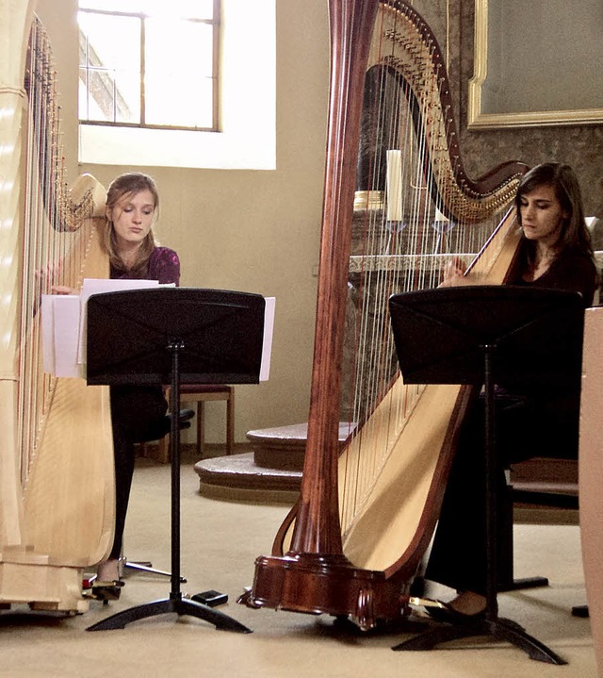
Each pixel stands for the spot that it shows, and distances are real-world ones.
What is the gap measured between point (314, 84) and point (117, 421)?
8167mm

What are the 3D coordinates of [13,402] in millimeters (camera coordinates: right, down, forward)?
(-618, 136, 4465)

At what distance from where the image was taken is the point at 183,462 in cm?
1259

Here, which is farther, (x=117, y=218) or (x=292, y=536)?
(x=117, y=218)

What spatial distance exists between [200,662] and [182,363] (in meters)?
0.87

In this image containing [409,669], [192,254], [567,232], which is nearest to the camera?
[409,669]

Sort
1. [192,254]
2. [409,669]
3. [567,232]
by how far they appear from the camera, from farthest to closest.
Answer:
[192,254] → [567,232] → [409,669]

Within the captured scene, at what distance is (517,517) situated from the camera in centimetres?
887

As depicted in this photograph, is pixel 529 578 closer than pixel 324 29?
Yes

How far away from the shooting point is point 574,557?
7.39m

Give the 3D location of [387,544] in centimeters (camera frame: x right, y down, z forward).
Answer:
(21, 51, 515)

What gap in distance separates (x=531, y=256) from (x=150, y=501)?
3765mm

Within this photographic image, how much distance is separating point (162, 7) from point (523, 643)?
10049 millimetres

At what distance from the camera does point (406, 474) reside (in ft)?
18.1

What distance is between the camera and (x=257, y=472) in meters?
9.76

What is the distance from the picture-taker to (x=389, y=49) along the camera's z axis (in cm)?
564

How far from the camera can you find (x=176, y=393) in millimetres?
5262

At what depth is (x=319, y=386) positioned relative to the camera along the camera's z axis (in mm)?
4844

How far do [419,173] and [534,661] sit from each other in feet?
6.08

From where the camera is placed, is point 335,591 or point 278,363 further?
point 278,363

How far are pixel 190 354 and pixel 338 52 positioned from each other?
90 centimetres

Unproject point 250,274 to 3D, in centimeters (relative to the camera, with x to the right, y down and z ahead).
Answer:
(-35, -43, 1399)

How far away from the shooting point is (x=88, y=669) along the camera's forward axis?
464 centimetres
